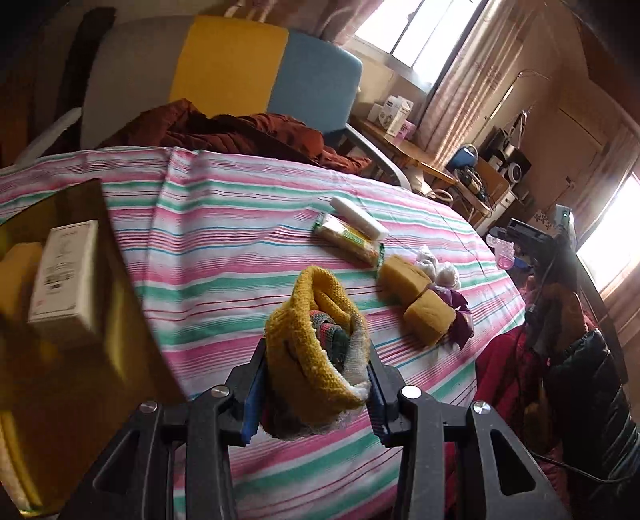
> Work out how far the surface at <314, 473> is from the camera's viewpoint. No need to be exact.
145 millimeters
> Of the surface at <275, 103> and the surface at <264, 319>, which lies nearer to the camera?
The surface at <264, 319>
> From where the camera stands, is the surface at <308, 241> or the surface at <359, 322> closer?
The surface at <359, 322>
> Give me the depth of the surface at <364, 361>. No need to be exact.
90 millimeters
